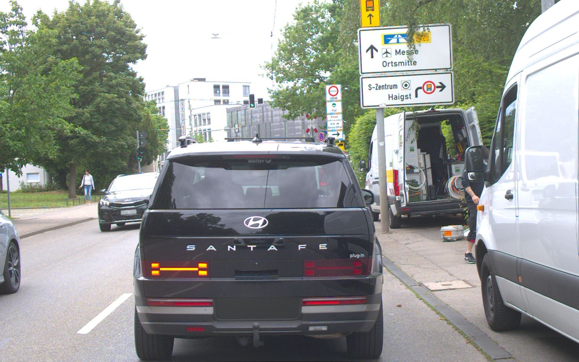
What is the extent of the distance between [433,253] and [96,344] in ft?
30.5

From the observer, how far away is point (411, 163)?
21804 mm

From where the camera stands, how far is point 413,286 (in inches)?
516

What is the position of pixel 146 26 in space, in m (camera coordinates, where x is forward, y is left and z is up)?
(60.53, 8.29, 8.79)

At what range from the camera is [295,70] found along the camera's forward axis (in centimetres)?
6142

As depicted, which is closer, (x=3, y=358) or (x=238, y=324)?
(x=238, y=324)

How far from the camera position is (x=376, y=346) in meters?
7.68

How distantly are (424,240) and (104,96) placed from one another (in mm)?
40668

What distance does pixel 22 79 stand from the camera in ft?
113

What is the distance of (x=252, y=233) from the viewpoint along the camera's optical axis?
699 cm

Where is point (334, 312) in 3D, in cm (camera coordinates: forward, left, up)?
(705, -32, -91)

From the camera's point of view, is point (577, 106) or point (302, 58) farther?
point (302, 58)

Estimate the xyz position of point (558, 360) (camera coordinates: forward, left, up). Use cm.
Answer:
(785, -206, -139)

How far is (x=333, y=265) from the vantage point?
23.2ft

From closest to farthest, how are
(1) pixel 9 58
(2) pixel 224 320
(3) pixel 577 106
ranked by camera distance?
(3) pixel 577 106
(2) pixel 224 320
(1) pixel 9 58

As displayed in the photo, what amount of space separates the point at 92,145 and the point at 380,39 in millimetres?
37588

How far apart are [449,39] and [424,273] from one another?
8.85 m

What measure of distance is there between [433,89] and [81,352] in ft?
48.5

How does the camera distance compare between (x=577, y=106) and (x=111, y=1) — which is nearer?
(x=577, y=106)

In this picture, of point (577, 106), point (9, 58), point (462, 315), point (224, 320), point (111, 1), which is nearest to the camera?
point (577, 106)

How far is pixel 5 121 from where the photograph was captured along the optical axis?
31798 mm

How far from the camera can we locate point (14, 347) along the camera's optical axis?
8.76m

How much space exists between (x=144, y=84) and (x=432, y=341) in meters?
52.3
